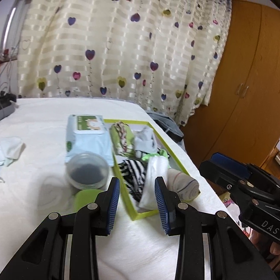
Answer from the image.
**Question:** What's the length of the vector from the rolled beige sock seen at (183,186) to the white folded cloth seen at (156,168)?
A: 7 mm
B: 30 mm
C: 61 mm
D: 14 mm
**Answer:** C

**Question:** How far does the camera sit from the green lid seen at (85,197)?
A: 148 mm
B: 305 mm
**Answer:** A

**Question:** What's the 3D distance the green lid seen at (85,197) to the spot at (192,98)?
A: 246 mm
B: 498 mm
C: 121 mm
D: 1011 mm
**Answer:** D

